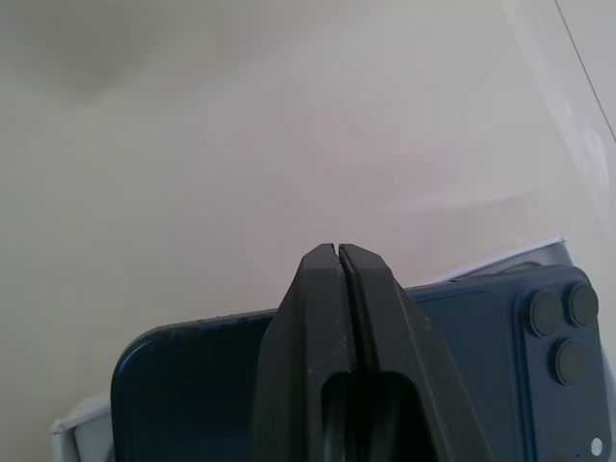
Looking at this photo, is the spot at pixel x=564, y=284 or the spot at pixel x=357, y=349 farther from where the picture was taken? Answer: The spot at pixel x=564, y=284, I'd say.
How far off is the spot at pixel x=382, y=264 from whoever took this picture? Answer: 8.1 centimeters.
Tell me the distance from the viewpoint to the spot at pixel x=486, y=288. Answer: 12.0 centimeters from the camera.
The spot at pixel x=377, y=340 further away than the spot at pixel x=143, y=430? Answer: Nope.
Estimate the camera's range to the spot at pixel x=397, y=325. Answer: Roughly 6.5 centimeters.
